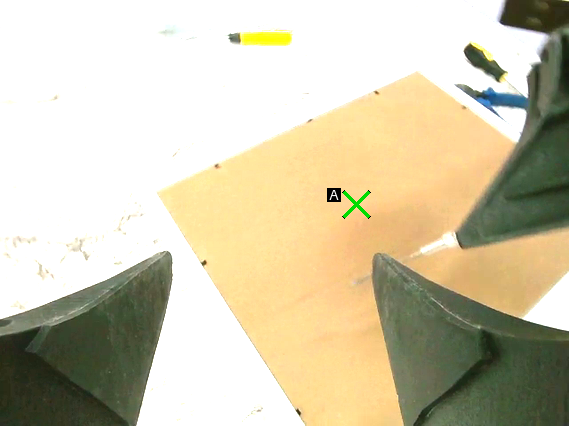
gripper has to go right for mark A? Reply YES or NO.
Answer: YES
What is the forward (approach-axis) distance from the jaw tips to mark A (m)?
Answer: 0.170 m
